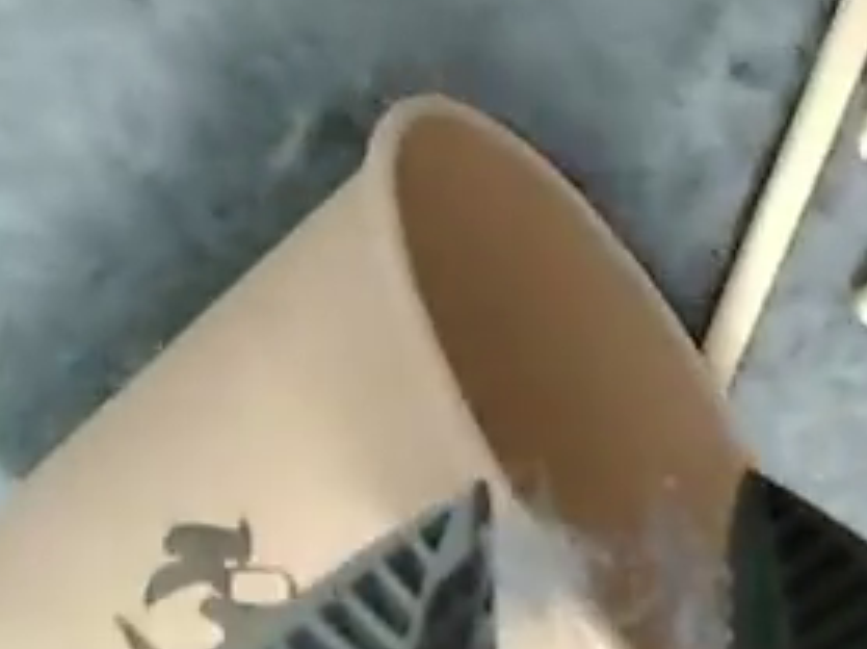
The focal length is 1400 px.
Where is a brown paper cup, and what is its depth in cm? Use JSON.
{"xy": [344, 407], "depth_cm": 14.0}
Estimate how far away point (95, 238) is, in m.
0.18
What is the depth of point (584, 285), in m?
0.18
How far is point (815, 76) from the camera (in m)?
0.17
